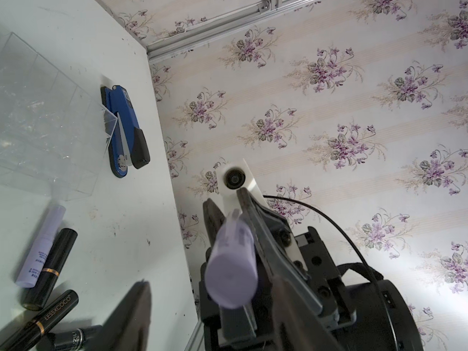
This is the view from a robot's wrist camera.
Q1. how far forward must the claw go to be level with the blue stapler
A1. 32.4 centimeters

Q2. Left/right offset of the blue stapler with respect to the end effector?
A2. left by 15.1 centimeters

